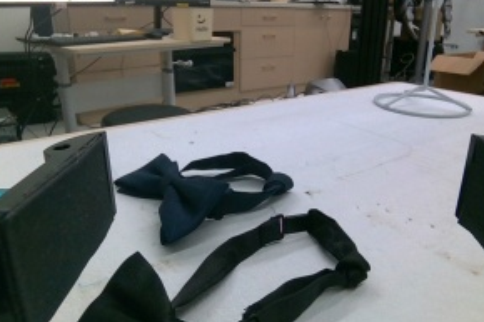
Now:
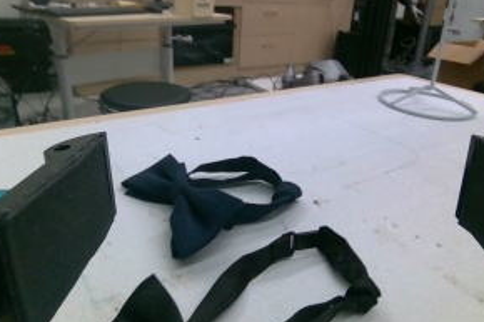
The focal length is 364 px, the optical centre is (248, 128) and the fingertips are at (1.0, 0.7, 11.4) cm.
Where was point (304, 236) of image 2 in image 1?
[293, 219]
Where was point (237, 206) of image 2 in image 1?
[225, 190]
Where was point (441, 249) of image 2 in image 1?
[434, 229]
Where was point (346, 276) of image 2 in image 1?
[335, 254]
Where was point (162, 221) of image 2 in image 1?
[153, 213]
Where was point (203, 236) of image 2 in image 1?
[192, 221]
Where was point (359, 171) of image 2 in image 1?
[352, 164]
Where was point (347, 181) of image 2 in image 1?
[341, 173]
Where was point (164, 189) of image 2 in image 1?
[154, 183]
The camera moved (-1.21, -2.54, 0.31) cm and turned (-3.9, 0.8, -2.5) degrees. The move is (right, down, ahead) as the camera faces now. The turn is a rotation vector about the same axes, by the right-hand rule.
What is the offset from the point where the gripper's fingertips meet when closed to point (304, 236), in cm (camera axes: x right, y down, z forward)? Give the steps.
In image 1: (293, 219)
Lens distortion: small
Without the rotation = (293, 219) rotated by (3.9, -0.8, 2.5) degrees = (284, 195)
Parallax in y = 195 - 236 = -41 px
Pixels from centre = 195 - 128 = 67 px
Depth = (focal length * move down - pixels from centre * move ahead) / parallax = (364 * (-2.54) - 67 * 0.31) / (-41) = (-924.56 - 20.77) / (-41) = -945.33 / (-41) = 23.1 cm
Right of the camera = (x - centre x) * depth / focal length = (304 - 248) * 23.1 / 364 = 3.6 cm
Down from the camera = (y - centre y) * depth / focal length = (236 - 128) * 23.1 / 364 = 6.9 cm
From the fingertips = (right, down, depth) - fingertips = (3.6, 6.9, 23.1) - (1.0, 0.7, 11.4) = (2.6, 6.2, 11.7) cm
Is that point where the fingertips would close? no
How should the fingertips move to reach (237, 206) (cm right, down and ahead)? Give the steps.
In image 1: (225, 190)
Lens distortion: small
Without the rotation = (225, 190) rotated by (3.9, -0.8, 2.5) degrees = (218, 164)
Parallax in y = 164 - 206 = -42 px
Pixels from centre = 164 - 128 = 36 px
Depth = (focal length * move down - pixels from centre * move ahead) / parallax = (364 * (-2.54) - 36 * 0.31) / (-42) = (-924.56 - 11.16) / (-42) = -935.72 / (-42) = 22.3 cm
Right of the camera = (x - centre x) * depth / focal length = (237 - 248) * 22.3 / 364 = -0.7 cm
Down from the camera = (y - centre y) * depth / focal length = (206 - 128) * 22.3 / 364 = 4.8 cm
From the fingertips = (right, down, depth) - fingertips = (-0.7, 4.8, 22.3) - (1.0, 0.7, 11.4) = (-1.7, 4.1, 10.9) cm
Is that point where the fingertips would close? no
